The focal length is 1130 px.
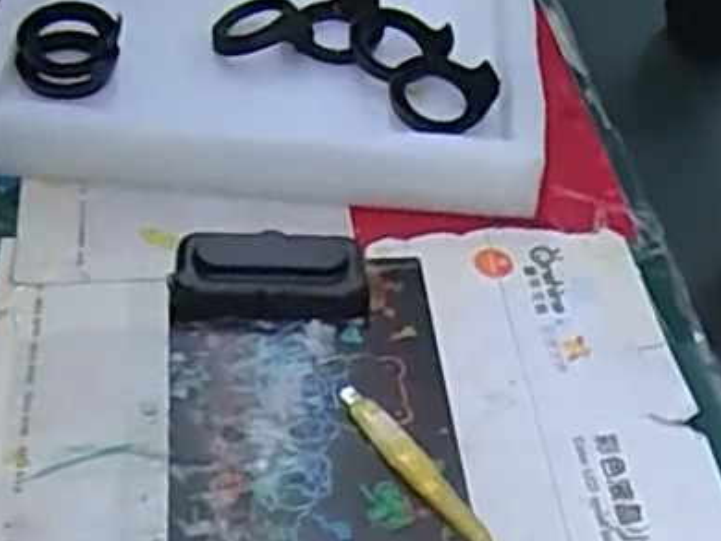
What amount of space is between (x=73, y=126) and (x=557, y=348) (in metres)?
0.316

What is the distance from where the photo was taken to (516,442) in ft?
1.892

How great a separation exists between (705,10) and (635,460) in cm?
41.1

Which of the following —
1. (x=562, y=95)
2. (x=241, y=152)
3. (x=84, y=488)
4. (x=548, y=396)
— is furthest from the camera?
(x=562, y=95)

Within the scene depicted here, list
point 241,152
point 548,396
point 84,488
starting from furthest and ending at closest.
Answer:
point 241,152 → point 548,396 → point 84,488

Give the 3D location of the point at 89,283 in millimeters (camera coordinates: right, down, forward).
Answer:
(-153, 7, 630)

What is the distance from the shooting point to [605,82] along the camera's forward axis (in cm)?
88.0

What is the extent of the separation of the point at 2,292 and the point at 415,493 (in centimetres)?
25.8

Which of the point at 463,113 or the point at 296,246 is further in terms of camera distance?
the point at 463,113

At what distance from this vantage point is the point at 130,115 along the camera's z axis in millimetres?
720

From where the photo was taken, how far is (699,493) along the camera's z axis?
0.557 m

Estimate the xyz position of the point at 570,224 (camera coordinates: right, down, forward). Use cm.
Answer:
(12.8, -2.8, 69.5)

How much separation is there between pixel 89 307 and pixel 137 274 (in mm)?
35

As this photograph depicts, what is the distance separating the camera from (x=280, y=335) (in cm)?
61.2

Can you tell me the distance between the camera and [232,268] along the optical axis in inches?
24.20

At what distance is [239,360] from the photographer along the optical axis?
60.1 centimetres

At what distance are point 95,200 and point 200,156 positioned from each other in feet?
0.238

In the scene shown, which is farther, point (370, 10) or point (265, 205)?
point (370, 10)

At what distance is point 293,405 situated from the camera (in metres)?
0.583

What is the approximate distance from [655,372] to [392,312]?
5.69 inches

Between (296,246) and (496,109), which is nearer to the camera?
(296,246)

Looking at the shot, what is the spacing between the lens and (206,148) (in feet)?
2.208

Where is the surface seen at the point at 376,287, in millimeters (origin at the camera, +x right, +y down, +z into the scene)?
(9, 9, 634)
